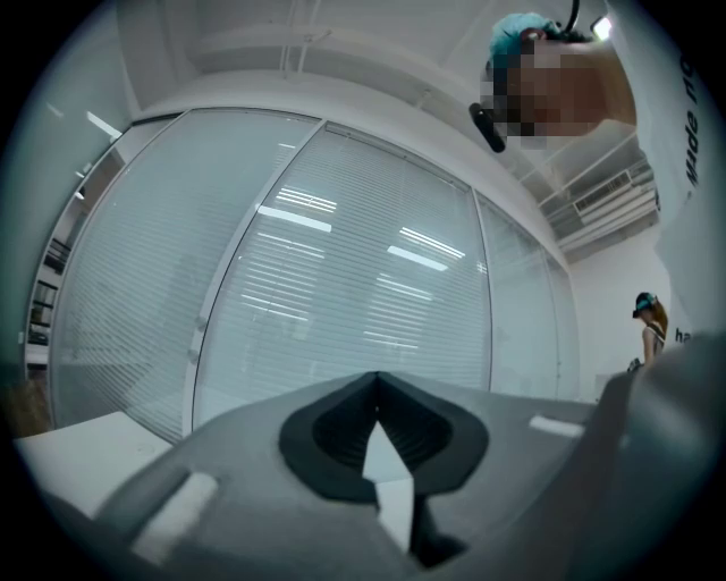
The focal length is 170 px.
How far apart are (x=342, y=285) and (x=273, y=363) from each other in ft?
1.12

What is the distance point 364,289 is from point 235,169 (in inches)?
32.32

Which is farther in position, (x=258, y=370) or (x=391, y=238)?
(x=391, y=238)

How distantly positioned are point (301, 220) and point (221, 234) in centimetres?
30.5

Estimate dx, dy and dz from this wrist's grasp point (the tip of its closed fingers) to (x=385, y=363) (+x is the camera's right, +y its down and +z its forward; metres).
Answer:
(0.066, 0.209, 0.466)

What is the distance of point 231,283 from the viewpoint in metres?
0.48

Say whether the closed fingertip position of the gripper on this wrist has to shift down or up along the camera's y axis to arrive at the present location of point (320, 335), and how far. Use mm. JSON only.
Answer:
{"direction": "down", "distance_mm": 94}

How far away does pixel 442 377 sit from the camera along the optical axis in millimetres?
640

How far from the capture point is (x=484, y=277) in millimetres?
913

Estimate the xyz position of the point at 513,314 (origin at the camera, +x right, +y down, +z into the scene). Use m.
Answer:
(1.010, 0.171, 0.939)

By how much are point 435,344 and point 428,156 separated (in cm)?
139.4

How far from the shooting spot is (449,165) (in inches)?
47.64

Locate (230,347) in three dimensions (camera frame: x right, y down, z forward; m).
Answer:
(-0.404, 0.176, 0.428)

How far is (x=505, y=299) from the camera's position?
3.103 feet

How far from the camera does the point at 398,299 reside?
66.6 cm

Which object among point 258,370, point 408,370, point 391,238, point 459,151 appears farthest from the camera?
point 459,151

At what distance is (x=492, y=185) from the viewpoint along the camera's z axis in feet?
4.68

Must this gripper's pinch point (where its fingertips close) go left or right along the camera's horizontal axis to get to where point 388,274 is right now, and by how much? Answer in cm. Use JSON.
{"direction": "right", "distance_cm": 9.0}

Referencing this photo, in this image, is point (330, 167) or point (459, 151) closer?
point (330, 167)

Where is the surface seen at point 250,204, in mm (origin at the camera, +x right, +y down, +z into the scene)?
(-452, -338, 566)

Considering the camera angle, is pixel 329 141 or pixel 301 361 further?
pixel 329 141

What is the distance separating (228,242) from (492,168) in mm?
2820

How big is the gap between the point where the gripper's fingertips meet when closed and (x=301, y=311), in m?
0.47

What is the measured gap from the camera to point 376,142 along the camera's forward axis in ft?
3.14

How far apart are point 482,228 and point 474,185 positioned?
551mm

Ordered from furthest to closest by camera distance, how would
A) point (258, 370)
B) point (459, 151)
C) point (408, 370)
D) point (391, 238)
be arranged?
point (459, 151)
point (391, 238)
point (408, 370)
point (258, 370)

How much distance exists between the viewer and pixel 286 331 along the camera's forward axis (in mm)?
499
